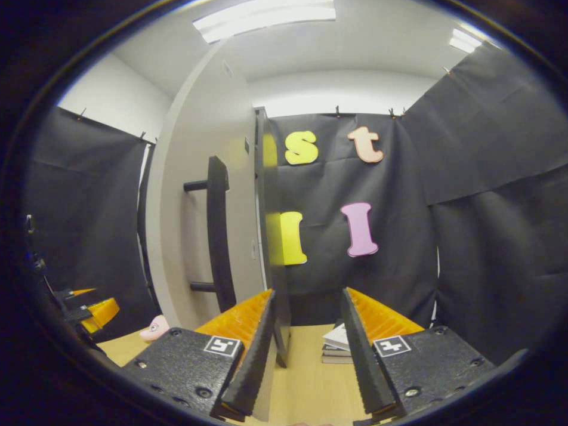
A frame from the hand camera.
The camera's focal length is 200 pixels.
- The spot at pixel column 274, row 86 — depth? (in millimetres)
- Depth: 1366 mm.
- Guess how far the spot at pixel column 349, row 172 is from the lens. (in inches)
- Depth: 42.8 in.
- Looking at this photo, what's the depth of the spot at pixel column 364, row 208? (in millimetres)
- It's roughly 1022 mm from the lens.
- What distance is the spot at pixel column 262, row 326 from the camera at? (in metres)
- I'd say 0.093 m.
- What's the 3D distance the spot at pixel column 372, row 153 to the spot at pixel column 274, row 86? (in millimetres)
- About 1116 mm.
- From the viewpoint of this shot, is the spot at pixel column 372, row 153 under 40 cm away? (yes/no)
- no
